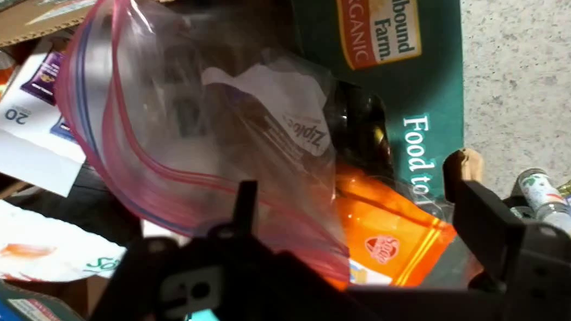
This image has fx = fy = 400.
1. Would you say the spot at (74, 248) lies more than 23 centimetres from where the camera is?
yep
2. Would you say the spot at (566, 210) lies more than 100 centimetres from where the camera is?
nope
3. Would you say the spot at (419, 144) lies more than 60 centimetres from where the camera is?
nope
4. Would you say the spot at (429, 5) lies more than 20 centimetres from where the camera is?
yep
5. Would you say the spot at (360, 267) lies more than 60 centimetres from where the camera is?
nope
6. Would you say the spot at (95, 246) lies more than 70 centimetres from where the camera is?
nope
